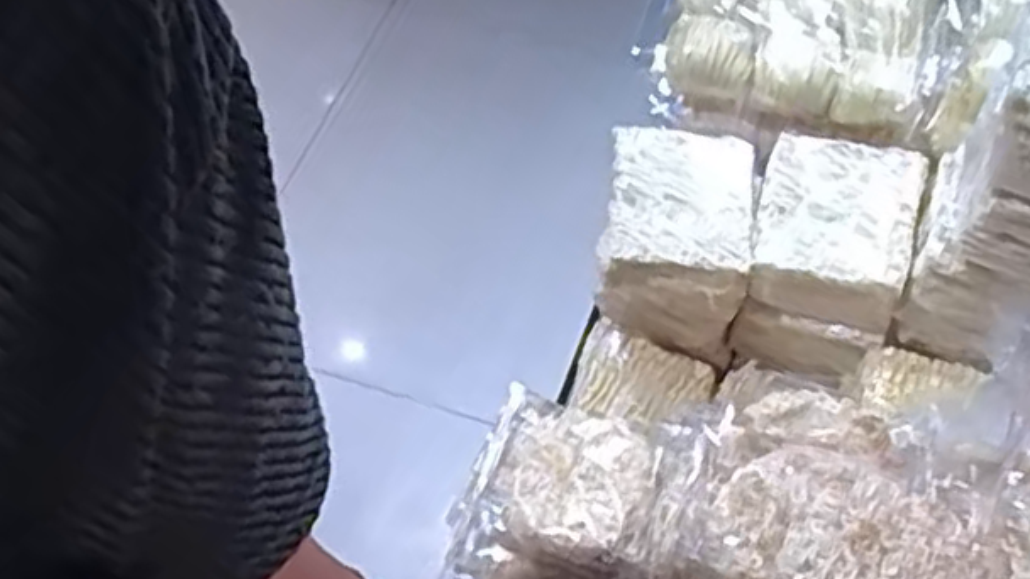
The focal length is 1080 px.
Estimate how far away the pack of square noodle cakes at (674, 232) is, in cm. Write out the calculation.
Opposite edges: (674, 129), (675, 351)
Real span ≈ 18.0 cm
Apparent span = √((675 - 674)² + (351 - 129)²) = 222 px
Depth = focal length × real span / apparent span = 1080 × 18.0 / 222 = 87.6 cm
